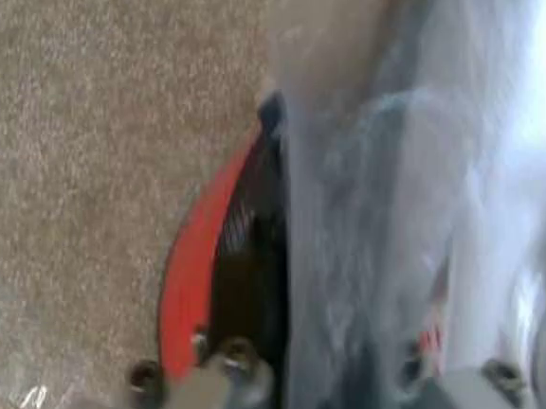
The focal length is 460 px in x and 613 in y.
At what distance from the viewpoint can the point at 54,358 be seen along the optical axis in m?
0.250

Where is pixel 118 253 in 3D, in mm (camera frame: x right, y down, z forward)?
(-94, 22, 274)

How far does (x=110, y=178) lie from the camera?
0.911 feet

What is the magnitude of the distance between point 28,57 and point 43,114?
0.026 m

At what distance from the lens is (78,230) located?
0.869 ft

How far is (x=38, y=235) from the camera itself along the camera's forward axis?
0.834ft

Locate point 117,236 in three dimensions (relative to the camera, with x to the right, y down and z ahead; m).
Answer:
(-0.095, 0.014, 0.275)

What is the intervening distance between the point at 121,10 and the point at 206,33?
0.056 metres

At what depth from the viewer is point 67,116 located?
0.270m

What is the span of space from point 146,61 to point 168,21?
2.7cm

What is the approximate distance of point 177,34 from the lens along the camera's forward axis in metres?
0.310

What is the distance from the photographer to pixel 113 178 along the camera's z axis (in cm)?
27.8

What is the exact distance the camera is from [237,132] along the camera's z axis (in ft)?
1.061

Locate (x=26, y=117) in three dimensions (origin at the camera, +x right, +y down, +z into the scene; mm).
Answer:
(-141, -37, 259)

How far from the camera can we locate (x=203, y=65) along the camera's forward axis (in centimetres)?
31.6
